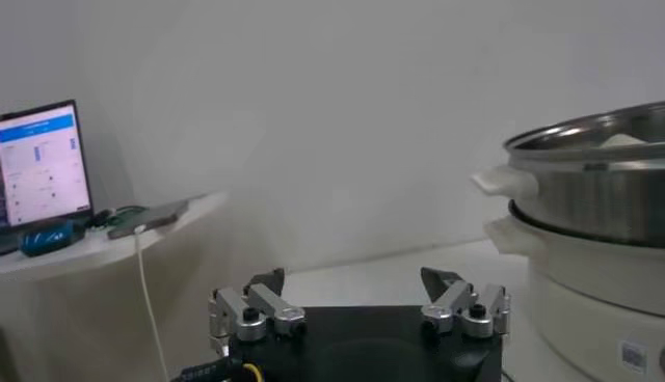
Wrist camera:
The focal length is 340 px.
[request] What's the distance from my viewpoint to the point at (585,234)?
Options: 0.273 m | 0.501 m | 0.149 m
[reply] 0.273 m
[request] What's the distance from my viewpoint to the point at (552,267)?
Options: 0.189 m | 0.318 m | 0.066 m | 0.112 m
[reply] 0.318 m
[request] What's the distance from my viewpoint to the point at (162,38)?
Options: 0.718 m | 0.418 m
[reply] 0.718 m
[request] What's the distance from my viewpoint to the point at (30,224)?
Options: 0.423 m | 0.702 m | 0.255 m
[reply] 0.702 m
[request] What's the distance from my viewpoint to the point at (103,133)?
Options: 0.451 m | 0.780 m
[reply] 0.780 m
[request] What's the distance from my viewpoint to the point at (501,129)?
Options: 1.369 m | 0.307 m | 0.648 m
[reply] 0.648 m
